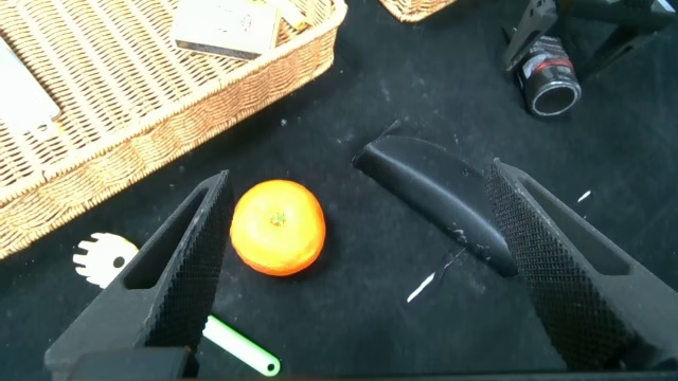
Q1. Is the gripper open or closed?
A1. The gripper is open.

Q2. distance between the case at pixel (440,201) and the point at (583,328)? Give it in inches. Use a full sentence.
A2. Taking depth into account, the case at pixel (440,201) and the point at (583,328) are 8.7 inches apart.

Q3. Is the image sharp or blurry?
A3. Fairly sharp, slightly grainy

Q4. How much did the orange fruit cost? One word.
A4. Unknown

